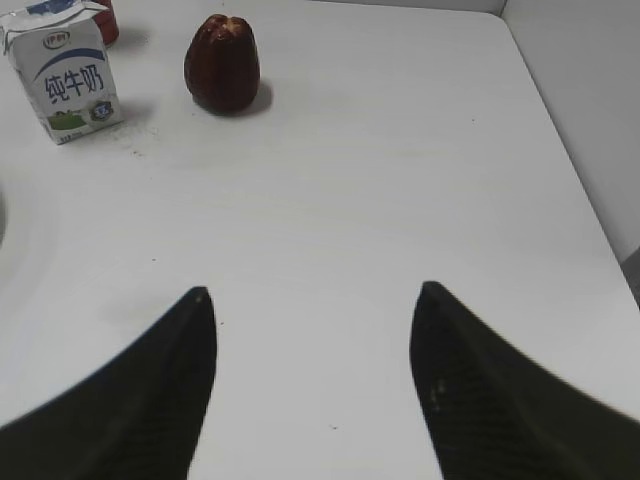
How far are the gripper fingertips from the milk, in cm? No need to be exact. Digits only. 38
